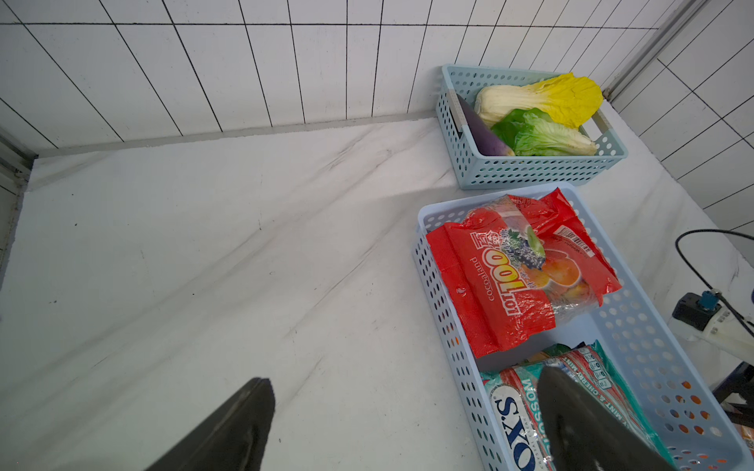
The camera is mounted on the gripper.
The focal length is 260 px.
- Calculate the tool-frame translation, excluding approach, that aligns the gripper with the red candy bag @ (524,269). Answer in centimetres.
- 13.0 cm to the right, 5.4 cm down.
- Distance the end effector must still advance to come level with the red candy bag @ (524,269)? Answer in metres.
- Approx. 0.154 m.
